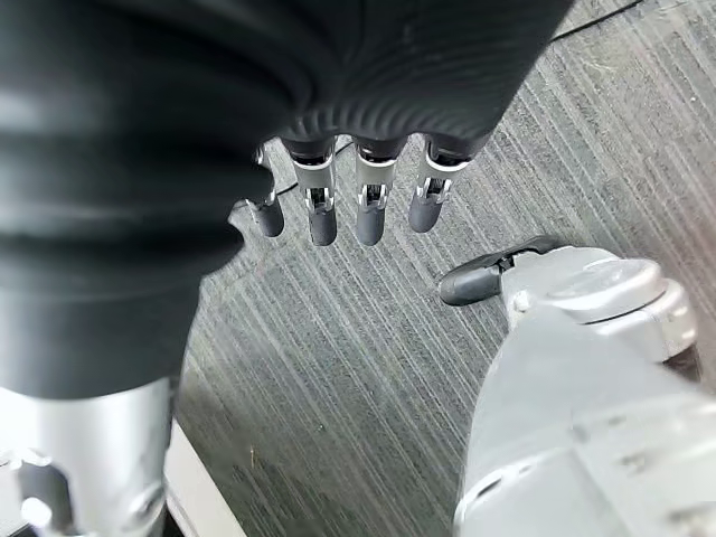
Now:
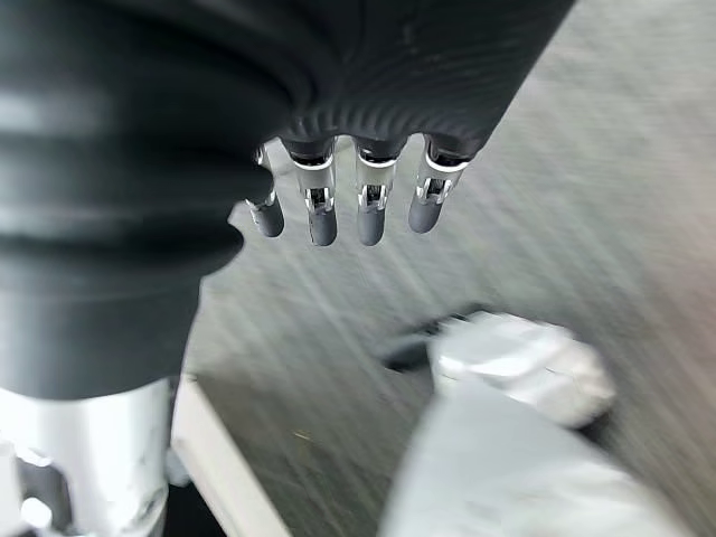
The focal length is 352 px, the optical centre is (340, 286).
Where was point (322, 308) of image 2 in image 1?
[268, 343]
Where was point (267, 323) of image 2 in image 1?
[221, 350]
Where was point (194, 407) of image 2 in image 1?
hidden
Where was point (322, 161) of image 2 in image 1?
on the gripper
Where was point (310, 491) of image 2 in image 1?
[253, 491]
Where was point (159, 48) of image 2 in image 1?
on the gripper
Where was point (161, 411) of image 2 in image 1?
on the gripper
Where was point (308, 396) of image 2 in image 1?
[253, 415]
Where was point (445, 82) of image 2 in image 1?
on the gripper
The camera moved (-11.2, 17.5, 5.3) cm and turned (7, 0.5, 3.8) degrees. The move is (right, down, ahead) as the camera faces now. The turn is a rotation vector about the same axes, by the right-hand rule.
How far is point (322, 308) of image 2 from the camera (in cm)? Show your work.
In image 1: (268, 343)
Lens distortion: small
With the camera's turn undone = (268, 343) rotated by (-7, -0.5, -3.8) degrees = (268, 393)
Shift in y = 393 - 308 = 85 px
Pixels from centre = 393 - 286 = 107 px
Depth = (focal length * move down - pixels from centre * move ahead) / shift = (352 * 17.5 - 107 * 5.3) / 85 = (6160 - 567.1) / 85 = 5592.9 / 85 = 65.8 cm
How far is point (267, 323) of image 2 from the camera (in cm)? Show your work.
In image 1: (221, 350)
Lens distortion: small
With the camera's turn undone = (221, 350) rotated by (-7, -0.5, -3.8) degrees = (220, 404)
Shift in y = 404 - 323 = 81 px
Pixels from centre = 404 - 286 = 118 px
Depth = (focal length * move down - pixels from centre * move ahead) / shift = (352 * 17.5 - 118 * 5.3) / 81 = (6160 - 625.4) / 81 = 5534.6 / 81 = 68.3 cm
